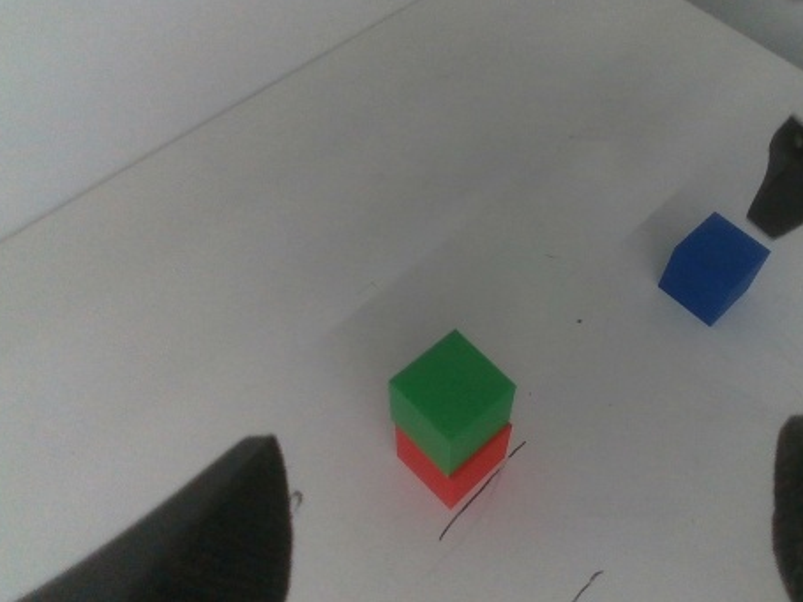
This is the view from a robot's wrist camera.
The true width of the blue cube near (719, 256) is 0.058 m.
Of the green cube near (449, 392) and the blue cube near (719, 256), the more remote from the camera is the blue cube.
